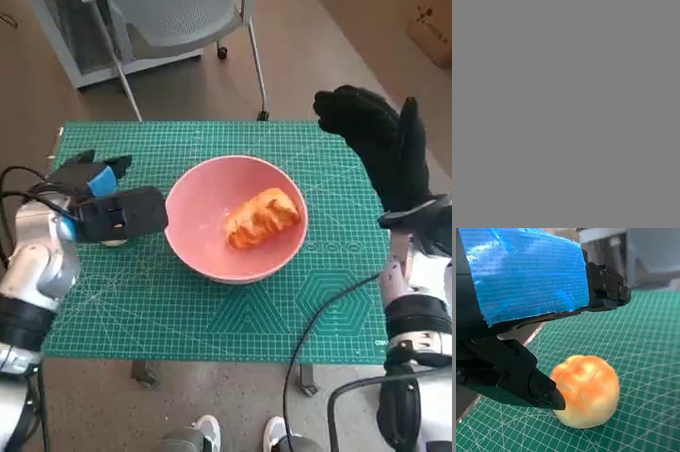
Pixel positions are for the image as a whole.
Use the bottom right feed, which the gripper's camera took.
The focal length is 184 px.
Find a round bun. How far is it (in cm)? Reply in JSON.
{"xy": [584, 390], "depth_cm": 16.4}
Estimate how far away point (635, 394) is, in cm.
20.0
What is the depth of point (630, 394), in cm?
20.1
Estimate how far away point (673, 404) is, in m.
0.182
